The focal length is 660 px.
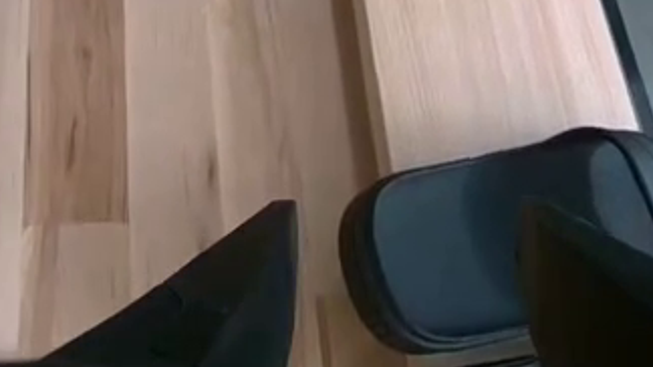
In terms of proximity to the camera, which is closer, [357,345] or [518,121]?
[357,345]

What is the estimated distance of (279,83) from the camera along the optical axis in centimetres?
35.7

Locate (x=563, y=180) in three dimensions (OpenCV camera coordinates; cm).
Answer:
(11.9, -0.2, 32.6)

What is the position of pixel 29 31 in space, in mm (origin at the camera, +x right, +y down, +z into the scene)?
(-139, -72, 305)

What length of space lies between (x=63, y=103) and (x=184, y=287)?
0.255 meters

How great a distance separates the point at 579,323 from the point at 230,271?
4.4cm

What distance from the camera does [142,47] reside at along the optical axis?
12.91 inches

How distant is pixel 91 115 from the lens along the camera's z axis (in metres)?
0.308

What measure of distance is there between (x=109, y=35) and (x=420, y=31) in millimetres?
165

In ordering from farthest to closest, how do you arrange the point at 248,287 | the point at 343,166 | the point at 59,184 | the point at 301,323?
the point at 343,166
the point at 301,323
the point at 59,184
the point at 248,287

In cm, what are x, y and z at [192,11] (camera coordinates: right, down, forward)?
(-7.2, -9.3, 34.7)

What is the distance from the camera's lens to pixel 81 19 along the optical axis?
12.52 inches

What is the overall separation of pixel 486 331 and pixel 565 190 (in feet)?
0.289

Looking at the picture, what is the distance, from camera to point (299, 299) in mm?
329

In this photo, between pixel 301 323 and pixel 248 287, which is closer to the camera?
pixel 248 287

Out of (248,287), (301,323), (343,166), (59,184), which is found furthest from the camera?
(343,166)

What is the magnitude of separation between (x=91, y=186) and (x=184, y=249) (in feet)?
0.165

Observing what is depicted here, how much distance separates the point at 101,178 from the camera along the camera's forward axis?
0.992 ft

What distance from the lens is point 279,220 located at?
3.85 inches

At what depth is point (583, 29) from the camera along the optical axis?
427mm

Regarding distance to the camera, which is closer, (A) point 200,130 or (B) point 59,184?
(B) point 59,184

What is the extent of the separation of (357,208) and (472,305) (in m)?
0.065

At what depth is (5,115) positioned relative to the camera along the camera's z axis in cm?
29.1
